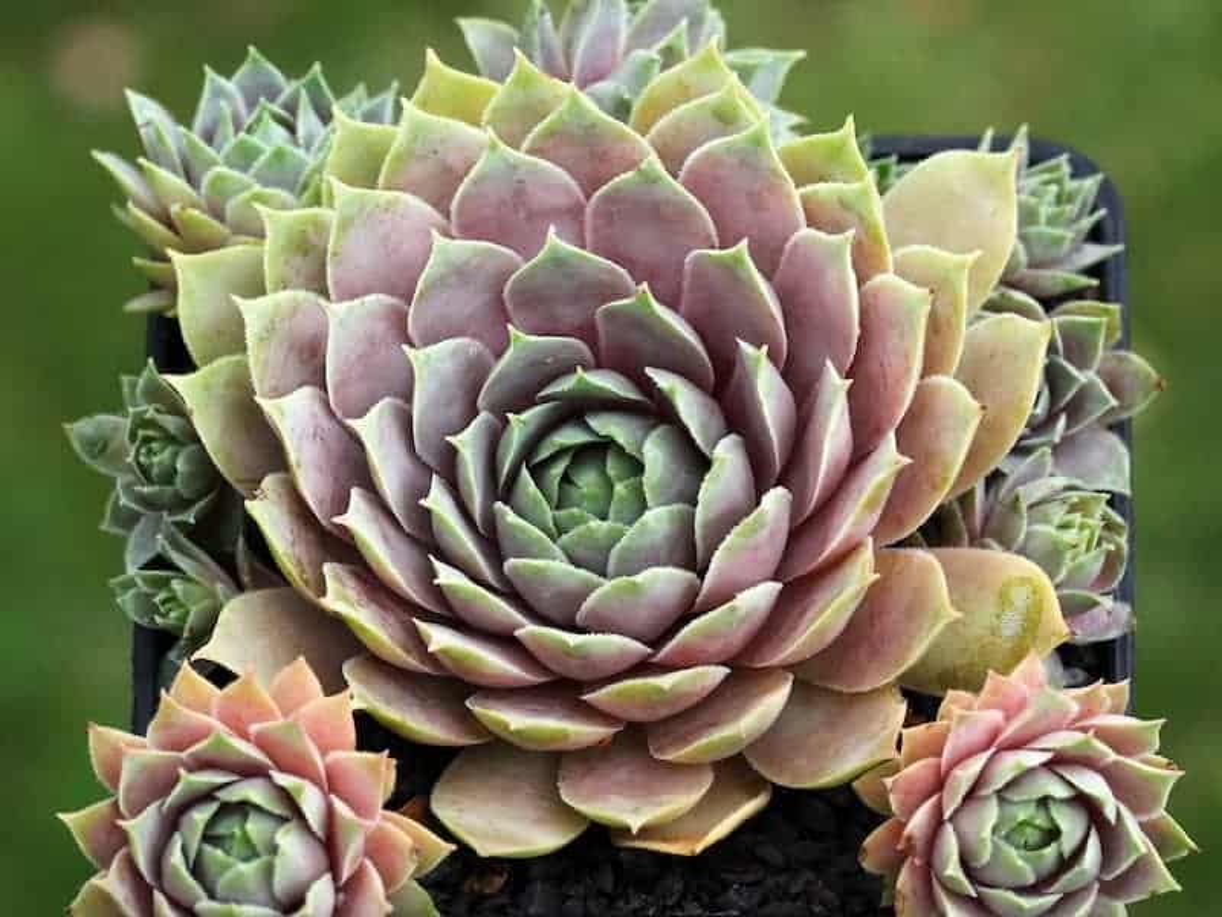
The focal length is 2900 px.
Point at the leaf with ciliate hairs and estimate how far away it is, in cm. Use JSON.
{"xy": [280, 638], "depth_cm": 26.2}
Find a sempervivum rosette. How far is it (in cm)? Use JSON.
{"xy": [628, 445], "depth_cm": 26.4}
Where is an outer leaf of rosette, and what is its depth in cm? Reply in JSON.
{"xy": [989, 621], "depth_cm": 25.9}
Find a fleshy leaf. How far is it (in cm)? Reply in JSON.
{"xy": [999, 387], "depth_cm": 26.4}
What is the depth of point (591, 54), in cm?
29.9
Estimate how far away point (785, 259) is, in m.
0.261
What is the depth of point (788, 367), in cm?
26.4
